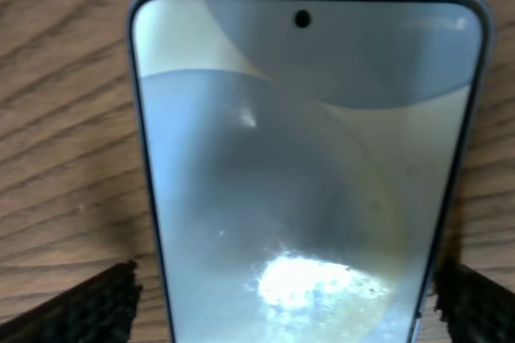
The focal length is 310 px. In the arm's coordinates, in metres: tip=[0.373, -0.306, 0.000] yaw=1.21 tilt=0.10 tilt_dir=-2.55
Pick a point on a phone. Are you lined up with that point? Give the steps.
Phone: at (305, 96)
Spot straight below the gripper: (277, 281)
Offset right in the picture ≈ 0.006 m
Offset up in the picture ≈ 0.057 m
Picture right, in the arm's axes = (cos(yaw), sin(yaw)) = (cos(1.21), sin(1.21)) = (0.353, 0.936)
Picture up, in the arm's axes = (-sin(yaw), cos(yaw)) = (-0.936, 0.353)
Move = offset right × picture right + offset up × picture up = 0.006 × (0.353, 0.936) + 0.057 × (-0.936, 0.353) = (-0.051, 0.026) m
Target = tip + move = (0.373, -0.306) + (-0.051, 0.026) = (0.322, -0.280) m
Distance to move = √((-0.051)² + 0.026²) = 0.057 m
Lined up (within 0.02 m)? 0.057 ≥ 0.02, so no
